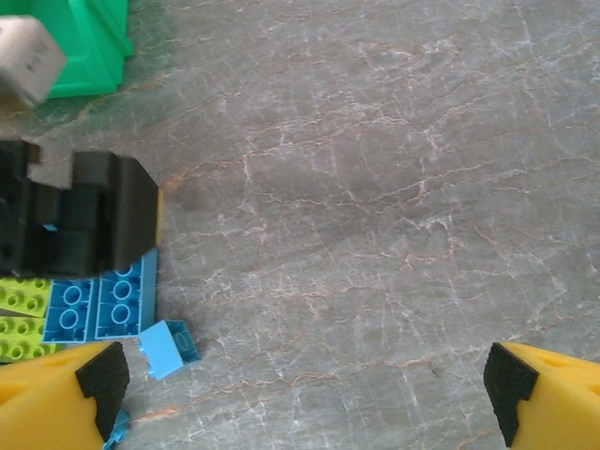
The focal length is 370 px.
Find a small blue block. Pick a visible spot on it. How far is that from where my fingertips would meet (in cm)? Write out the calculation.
Where the fingertips would meet: at (305, 359), depth ≈ 9.3 cm
Small blue block: at (167, 346), depth ≈ 23.0 cm
Ahead = object depth - fingertip depth = 23.0 - 9.3 = 13.7 cm
Right of the fingertips ≈ -8.6 cm
Down from the fingertips ≈ 4.3 cm
Total distance = sqrt(ahead^2 + right^2 + down^2) = sqrt(13.7^2 + (-8.6)^2 + 4.3^2) = 16.7 cm
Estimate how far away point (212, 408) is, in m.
0.25
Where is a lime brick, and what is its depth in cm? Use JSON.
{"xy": [22, 295], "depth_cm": 27.0}
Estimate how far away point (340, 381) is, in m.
0.24
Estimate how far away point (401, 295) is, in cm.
25.6
